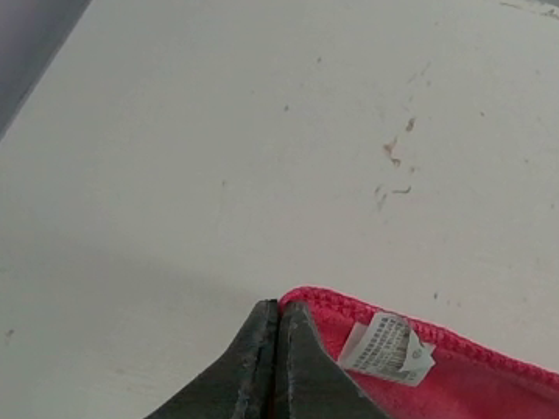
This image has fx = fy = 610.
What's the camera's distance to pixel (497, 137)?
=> 0.518 metres.
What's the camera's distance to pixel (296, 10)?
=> 0.573 metres.
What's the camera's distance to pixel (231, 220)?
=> 0.466 metres.
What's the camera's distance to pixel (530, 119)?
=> 0.529 metres.
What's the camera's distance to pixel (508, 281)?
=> 0.455 metres.
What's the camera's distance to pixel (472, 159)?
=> 0.505 metres.
